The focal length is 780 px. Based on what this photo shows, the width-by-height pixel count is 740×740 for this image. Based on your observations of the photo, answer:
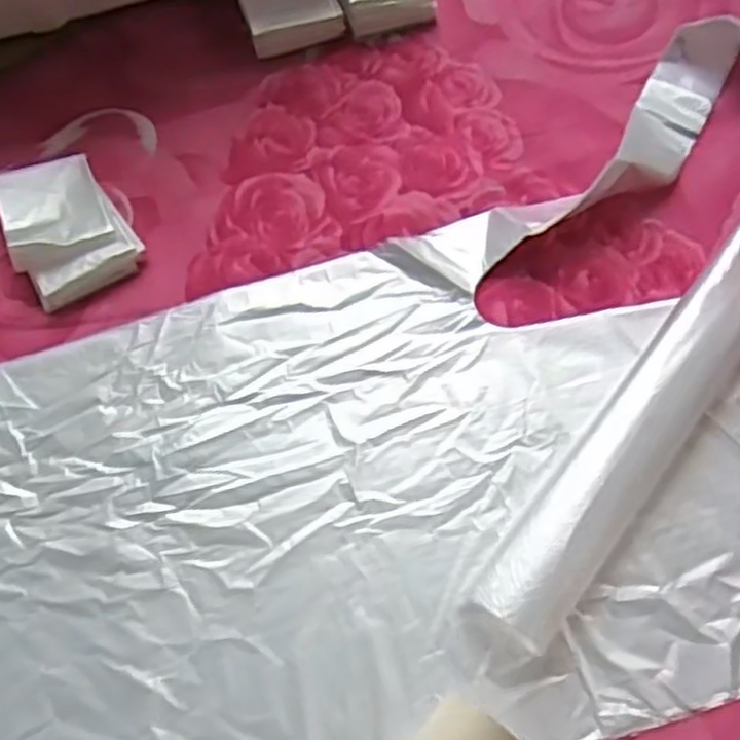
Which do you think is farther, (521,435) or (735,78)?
(735,78)

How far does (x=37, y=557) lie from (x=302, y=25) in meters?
0.40

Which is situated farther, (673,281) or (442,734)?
(673,281)

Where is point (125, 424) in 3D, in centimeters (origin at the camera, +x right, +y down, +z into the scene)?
(-14.3, 3.3, 46.0)

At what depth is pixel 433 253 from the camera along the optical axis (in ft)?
1.61

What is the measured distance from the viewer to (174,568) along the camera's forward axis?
42.0cm

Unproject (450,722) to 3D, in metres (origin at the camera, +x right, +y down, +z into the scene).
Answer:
(0.036, 0.155, 0.335)

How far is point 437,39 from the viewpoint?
1.904 ft

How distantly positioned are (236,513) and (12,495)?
0.13 meters

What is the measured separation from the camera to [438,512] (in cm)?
42.1

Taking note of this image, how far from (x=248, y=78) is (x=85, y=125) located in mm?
120

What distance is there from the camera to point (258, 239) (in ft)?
1.68

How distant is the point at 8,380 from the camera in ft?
1.57

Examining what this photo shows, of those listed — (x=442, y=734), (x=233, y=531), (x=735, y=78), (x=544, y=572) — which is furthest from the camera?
(x=735, y=78)

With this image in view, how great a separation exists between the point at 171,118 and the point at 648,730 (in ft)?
1.60

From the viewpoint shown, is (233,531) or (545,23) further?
(545,23)

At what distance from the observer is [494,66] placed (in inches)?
22.18

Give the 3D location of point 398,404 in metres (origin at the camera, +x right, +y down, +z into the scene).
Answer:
(0.016, 0.020, 0.453)

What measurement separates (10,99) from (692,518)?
1.786 feet

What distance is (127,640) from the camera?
0.40 m

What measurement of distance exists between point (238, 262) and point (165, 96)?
6.30 inches

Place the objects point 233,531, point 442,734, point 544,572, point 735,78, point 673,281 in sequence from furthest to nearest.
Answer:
1. point 735,78
2. point 673,281
3. point 233,531
4. point 544,572
5. point 442,734

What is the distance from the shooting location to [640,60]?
55.1cm
